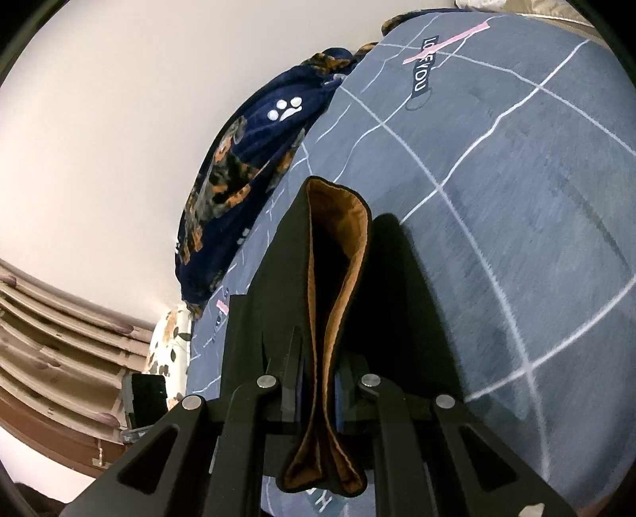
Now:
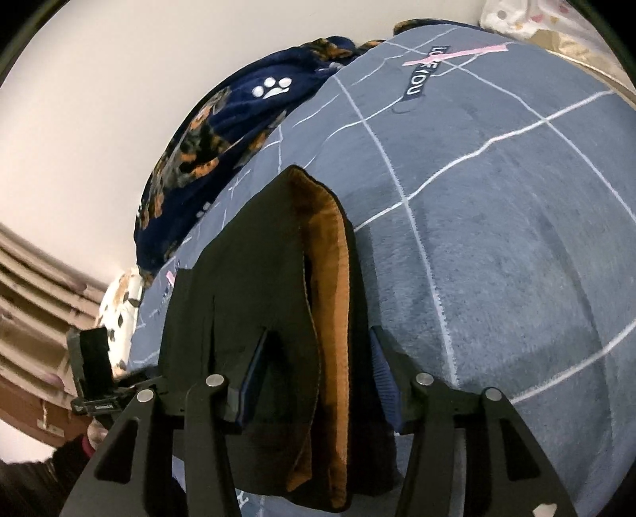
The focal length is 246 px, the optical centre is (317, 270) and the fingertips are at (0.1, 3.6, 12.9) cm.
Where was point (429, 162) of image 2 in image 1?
[452, 148]
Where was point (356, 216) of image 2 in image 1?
[399, 210]
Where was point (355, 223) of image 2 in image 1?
[400, 216]
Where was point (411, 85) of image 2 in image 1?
[416, 81]
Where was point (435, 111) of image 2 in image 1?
[444, 101]
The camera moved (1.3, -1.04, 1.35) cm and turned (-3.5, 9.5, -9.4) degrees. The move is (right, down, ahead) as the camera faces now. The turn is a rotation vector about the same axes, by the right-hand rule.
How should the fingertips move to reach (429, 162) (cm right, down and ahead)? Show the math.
In image 1: (452, 148)
Lens distortion: too large to triangulate
Estimated depth ≈ 14.1 cm
Right of the camera ≈ 7.5 cm
Down from the camera ≈ -7.3 cm
Offset = (right, down, depth) − fingertips = (7.5, -7.3, 14.1) − (0.1, 3.6, 12.9) = (7.4, -10.9, 1.2) cm
Is that point where the fingertips would close? no
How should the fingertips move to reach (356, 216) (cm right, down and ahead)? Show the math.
In image 1: (399, 210)
Lens distortion: too large to triangulate
Estimated depth ≈ 16.9 cm
Right of the camera ≈ 2.8 cm
Down from the camera ≈ -3.8 cm
Offset = (right, down, depth) − fingertips = (2.8, -3.8, 16.9) − (0.1, 3.6, 12.9) = (2.7, -7.4, 4.0) cm
Is that point where the fingertips would close? no
